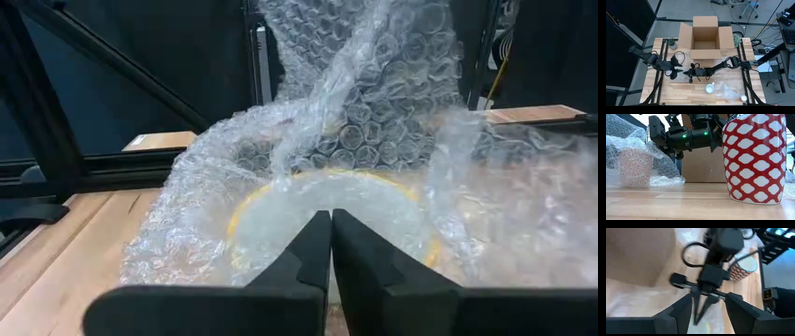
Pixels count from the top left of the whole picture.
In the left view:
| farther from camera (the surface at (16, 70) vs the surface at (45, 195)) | the surface at (45, 195) |
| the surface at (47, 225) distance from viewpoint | 30 cm |
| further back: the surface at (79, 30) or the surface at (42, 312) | the surface at (79, 30) |
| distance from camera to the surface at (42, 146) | 32 cm |
